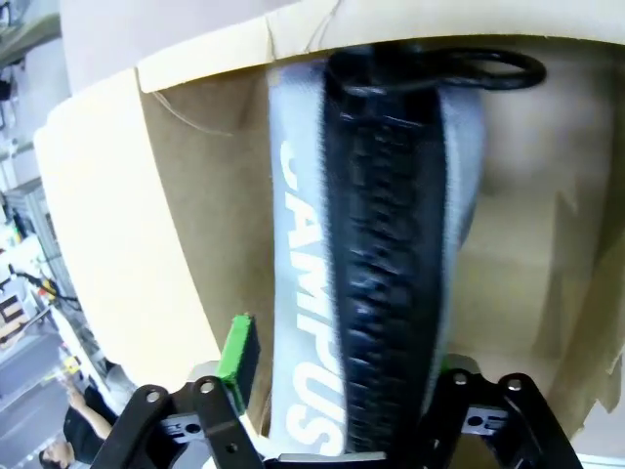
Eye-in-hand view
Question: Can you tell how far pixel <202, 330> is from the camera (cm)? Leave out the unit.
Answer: 18.7

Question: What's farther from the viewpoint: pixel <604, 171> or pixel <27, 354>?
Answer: pixel <27, 354>

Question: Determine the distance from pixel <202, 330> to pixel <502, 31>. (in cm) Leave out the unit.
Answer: 18.9

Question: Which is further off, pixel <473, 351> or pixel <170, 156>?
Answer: pixel <473, 351>

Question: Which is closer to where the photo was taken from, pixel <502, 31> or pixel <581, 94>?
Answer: pixel <502, 31>

